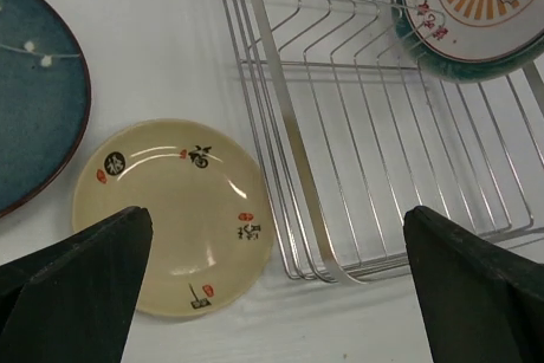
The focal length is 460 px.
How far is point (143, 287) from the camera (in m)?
0.324
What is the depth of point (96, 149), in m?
0.332
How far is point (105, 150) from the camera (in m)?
0.336
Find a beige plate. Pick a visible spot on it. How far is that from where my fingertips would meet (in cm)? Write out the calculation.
Where the fingertips would meet: pixel (277, 212), depth: about 14.9 cm
Beige plate: pixel (174, 215), depth: about 35.4 cm
Forward = object depth - fingertip depth = 35.4 - 14.9 = 20.5 cm
Right of the fingertips: about -8.7 cm
Down from the fingertips: about 2.5 cm
Straight-line distance = sqrt(forward^2 + right^2 + down^2) = sqrt(20.5^2 + (-8.7)^2 + 2.5^2) = 22.4 cm
